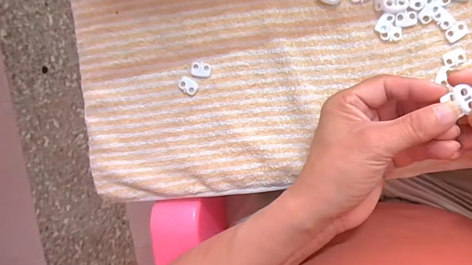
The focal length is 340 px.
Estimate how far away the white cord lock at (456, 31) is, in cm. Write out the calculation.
Edges: (446, 39), (466, 24)
True size ≈ 2.1 cm
Size in pixels = √((466 - 446)² + (39 - 24)²) = 25 px
Distance = focal length × true size / size in pixels = 340 × 2.1 / 25 = 28.6 cm
